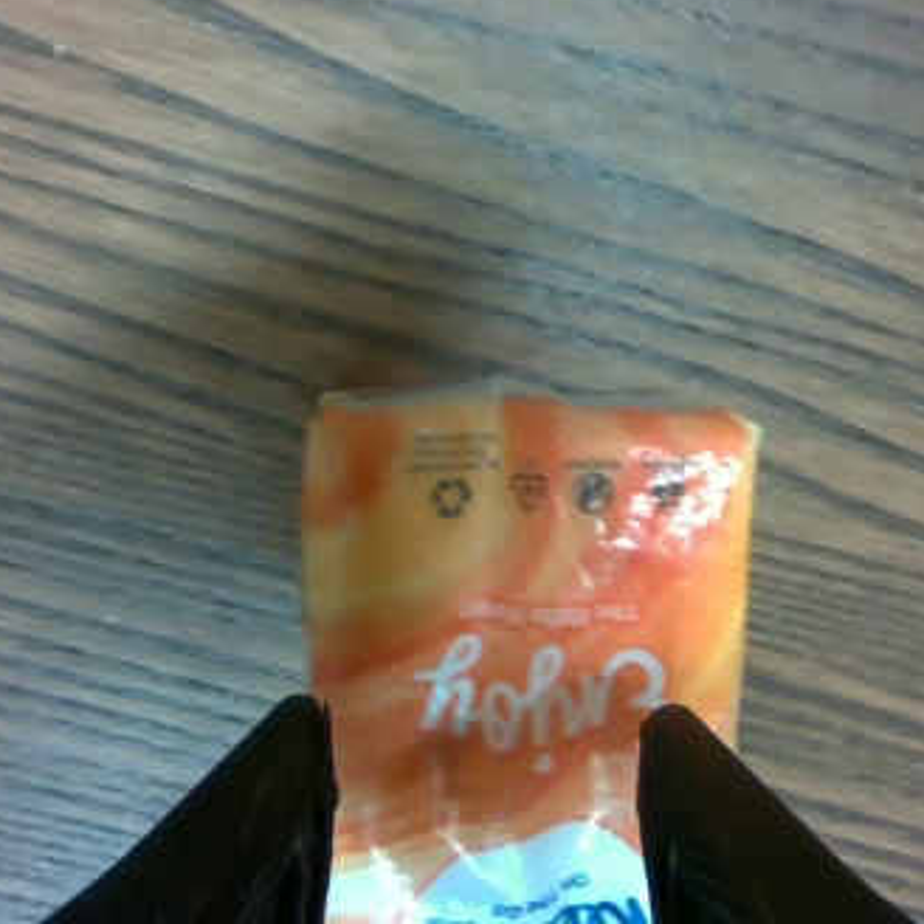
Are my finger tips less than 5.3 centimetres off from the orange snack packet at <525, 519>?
Yes
